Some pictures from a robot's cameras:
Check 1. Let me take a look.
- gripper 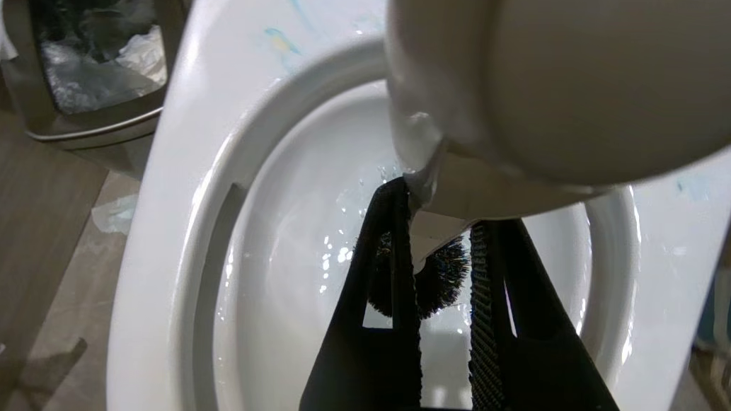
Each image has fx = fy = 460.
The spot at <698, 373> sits 643 millimetres from the camera.
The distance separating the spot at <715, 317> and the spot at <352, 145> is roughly 516 millimetres.
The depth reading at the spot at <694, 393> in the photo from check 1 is 645 millimetres.
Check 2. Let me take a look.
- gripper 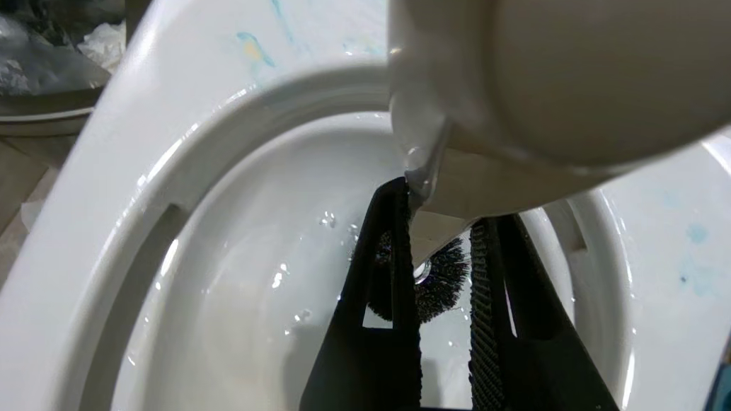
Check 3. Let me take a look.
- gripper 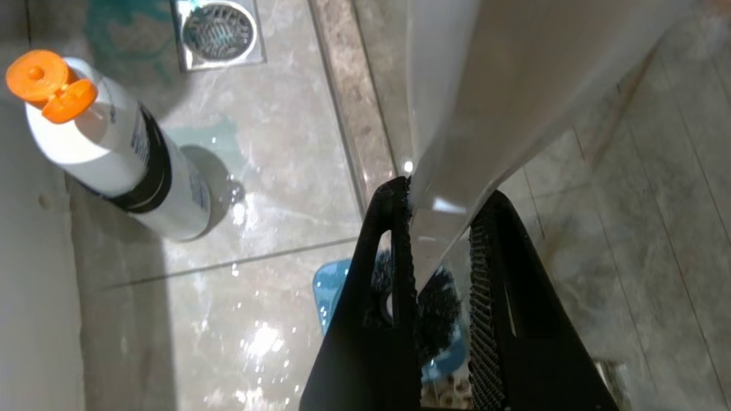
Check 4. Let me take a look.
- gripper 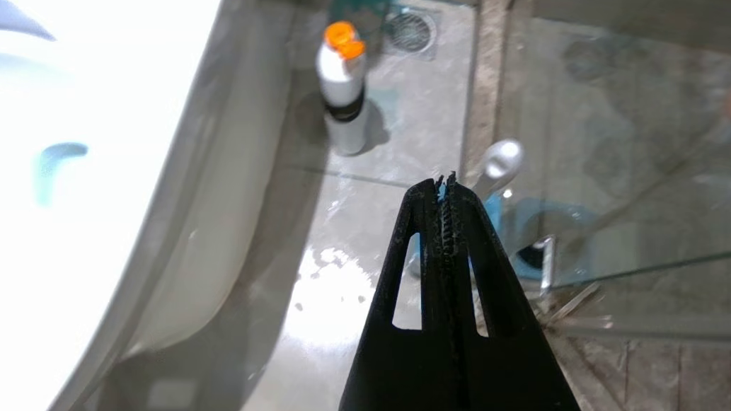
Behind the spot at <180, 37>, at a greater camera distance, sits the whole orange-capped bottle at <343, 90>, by 214 millimetres.
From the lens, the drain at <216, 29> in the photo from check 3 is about 580 millimetres away.
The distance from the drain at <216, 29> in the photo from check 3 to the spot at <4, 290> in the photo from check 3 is 365 millimetres.
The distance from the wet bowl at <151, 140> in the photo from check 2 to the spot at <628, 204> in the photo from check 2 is 275 millimetres.
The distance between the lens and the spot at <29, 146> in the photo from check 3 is 468 millimetres.
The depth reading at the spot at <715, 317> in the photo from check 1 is 544 millimetres.
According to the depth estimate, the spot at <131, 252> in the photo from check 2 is 260 millimetres from the camera.
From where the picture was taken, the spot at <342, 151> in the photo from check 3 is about 554 millimetres away.
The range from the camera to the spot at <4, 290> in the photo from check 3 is 382 millimetres.
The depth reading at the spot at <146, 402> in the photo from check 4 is 671 millimetres.
